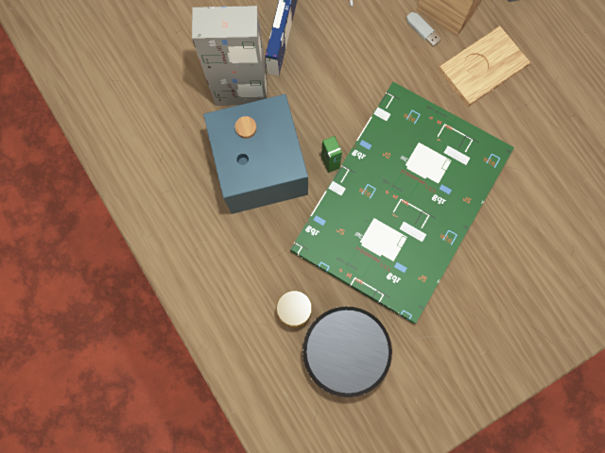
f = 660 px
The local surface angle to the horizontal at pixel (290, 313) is 0 degrees.
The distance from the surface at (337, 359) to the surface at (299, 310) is 59 millimeters.
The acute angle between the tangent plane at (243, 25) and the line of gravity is 90 degrees.
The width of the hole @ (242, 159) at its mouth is 11 millimeters.
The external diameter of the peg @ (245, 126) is 20 millimeters.
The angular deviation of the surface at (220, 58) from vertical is 0 degrees.
